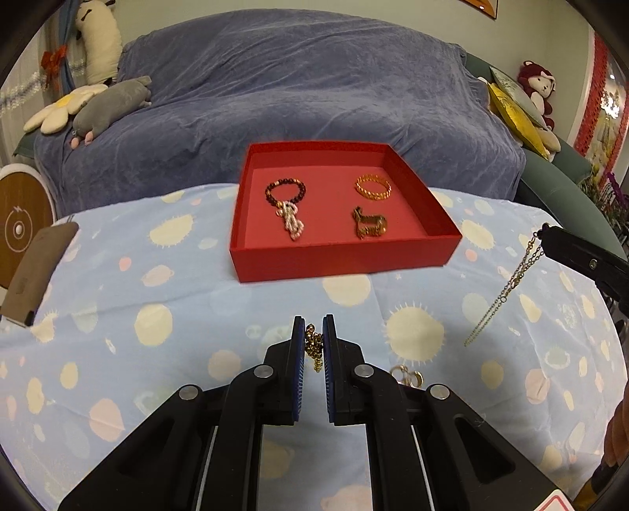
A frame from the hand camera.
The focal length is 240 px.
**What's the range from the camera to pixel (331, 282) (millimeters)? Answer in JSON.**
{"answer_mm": 245}

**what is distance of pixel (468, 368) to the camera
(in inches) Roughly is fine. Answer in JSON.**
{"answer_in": 7}

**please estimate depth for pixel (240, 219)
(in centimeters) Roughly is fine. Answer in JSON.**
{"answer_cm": 25}

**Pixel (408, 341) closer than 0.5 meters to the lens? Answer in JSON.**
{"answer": true}

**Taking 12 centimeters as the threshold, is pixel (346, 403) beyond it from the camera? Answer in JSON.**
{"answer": false}

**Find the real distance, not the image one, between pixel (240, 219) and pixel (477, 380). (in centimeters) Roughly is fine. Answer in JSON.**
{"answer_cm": 30}

